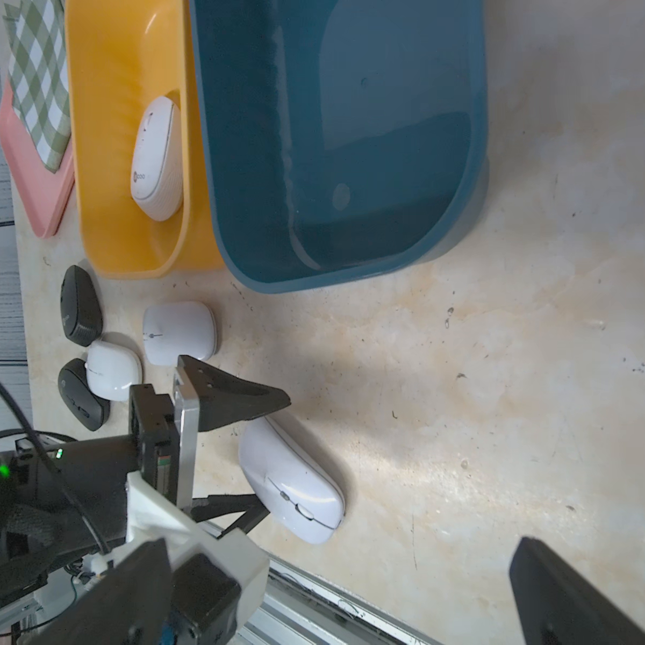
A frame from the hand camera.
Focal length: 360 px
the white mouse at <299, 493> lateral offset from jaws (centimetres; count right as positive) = -3.6
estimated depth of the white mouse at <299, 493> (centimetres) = 27.5
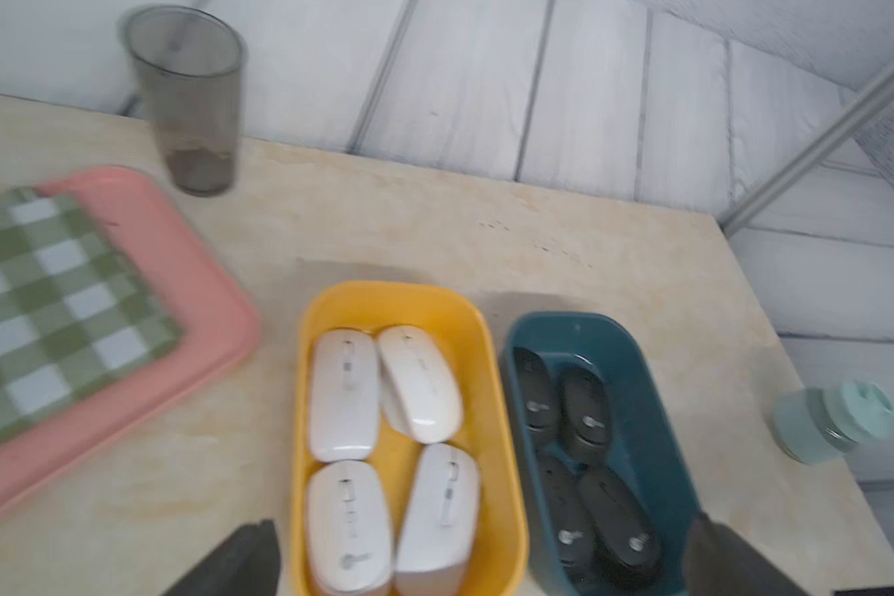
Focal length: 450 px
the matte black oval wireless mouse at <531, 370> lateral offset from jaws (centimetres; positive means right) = +6.5
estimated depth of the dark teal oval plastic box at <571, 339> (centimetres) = 49.1
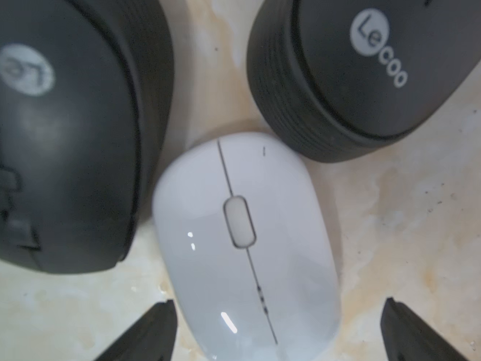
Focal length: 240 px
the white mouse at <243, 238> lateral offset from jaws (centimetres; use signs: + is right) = -1.0
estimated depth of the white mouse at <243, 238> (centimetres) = 8.6
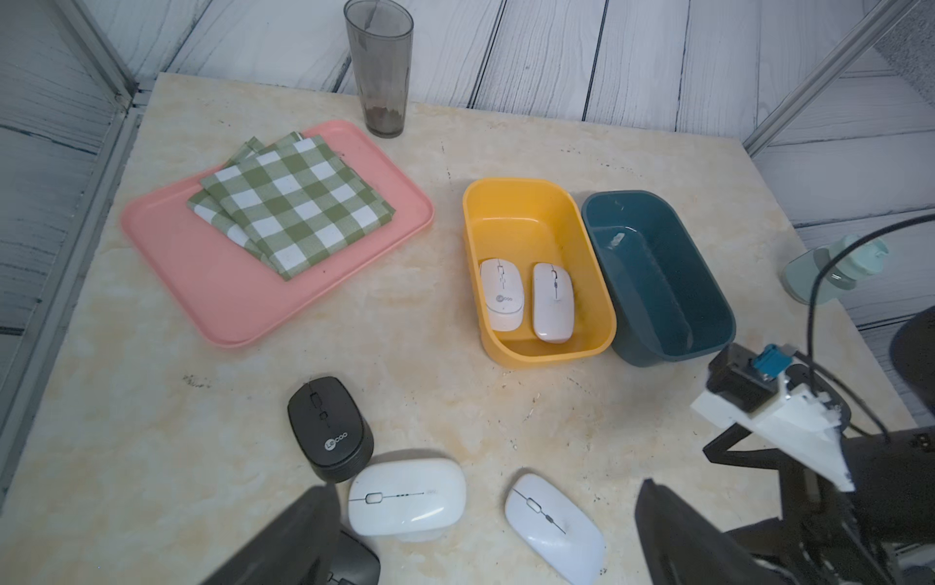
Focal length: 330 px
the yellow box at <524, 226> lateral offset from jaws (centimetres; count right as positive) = +7.1
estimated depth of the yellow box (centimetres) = 48.6
